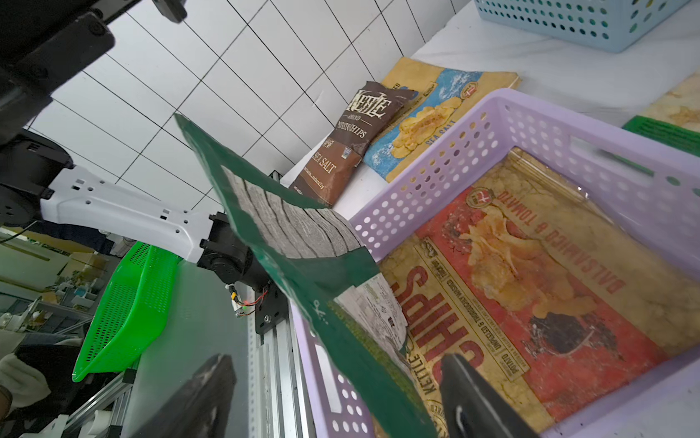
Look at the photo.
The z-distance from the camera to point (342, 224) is 0.28 metres.
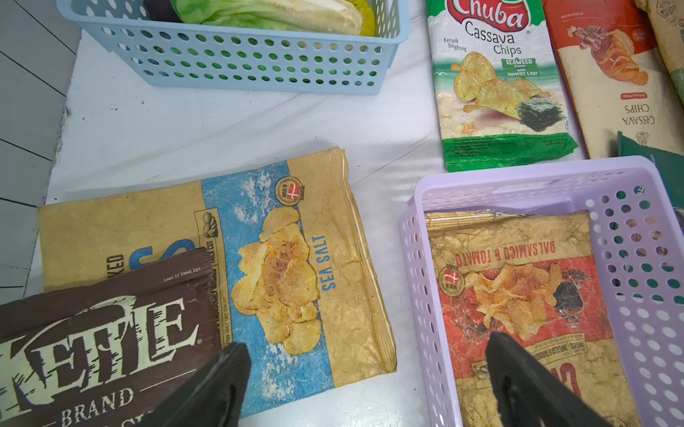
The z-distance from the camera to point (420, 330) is 0.23 metres.
